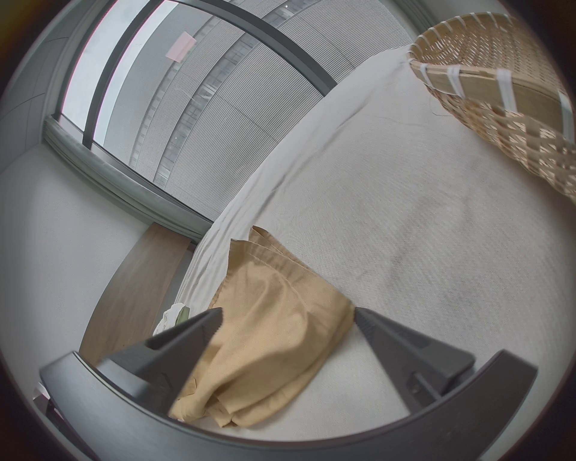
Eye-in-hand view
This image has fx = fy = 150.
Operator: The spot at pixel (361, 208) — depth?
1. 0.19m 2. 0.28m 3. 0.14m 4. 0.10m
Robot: 3
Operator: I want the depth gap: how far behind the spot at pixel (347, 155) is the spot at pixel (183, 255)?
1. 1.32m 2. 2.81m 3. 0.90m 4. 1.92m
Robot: 3
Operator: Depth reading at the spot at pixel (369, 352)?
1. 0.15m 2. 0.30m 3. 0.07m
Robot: 3
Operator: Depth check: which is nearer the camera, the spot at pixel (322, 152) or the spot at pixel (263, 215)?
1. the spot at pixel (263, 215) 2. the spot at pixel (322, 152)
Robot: 2
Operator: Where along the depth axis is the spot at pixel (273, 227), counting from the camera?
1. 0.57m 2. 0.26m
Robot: 2
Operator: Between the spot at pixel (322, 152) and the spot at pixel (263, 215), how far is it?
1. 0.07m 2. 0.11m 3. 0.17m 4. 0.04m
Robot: 3
